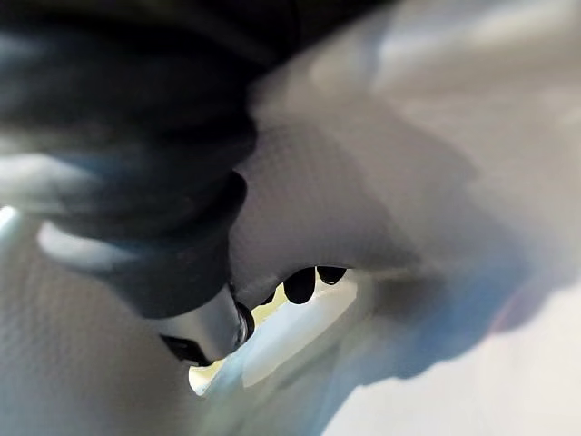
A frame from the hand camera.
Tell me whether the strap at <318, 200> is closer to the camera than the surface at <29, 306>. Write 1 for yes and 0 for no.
0
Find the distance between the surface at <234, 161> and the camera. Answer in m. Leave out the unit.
0.056
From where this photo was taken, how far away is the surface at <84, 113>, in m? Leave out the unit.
0.039
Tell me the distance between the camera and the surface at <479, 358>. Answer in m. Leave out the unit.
0.076
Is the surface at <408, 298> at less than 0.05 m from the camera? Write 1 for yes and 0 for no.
0
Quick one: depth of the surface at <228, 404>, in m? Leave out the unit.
0.102
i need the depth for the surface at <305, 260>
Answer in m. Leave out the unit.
0.093
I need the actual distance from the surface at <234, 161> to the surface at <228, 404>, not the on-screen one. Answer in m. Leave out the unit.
0.092
